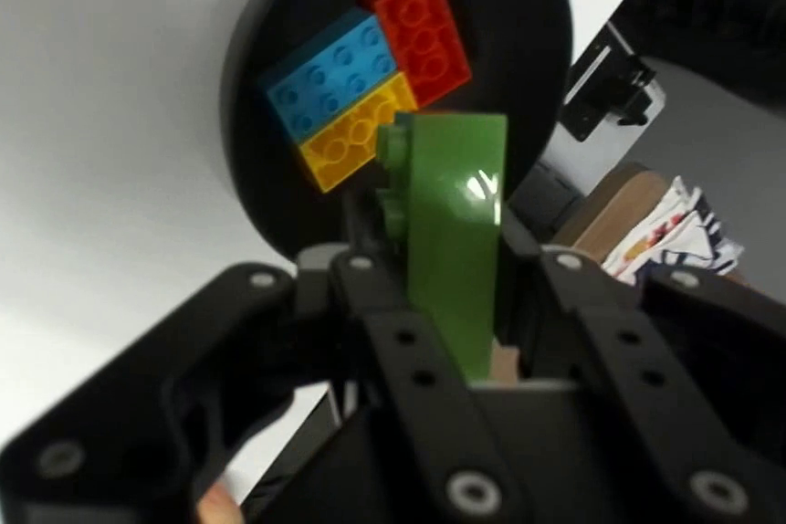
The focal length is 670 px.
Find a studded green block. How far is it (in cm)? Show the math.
Pixel: (457, 231)
Edges: (395, 242), (498, 249)
Apparent span = sqrt((498 - 395)**2 + (249 - 242)**2) = 103 px
Physical span ~ 2.3 cm
Distance from the camera = focal length * physical span / apparent span = 670 * 2.3 / 103 = 15.0 cm
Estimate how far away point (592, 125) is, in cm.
103.2
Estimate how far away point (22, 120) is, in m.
0.29
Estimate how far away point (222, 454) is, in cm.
10.8
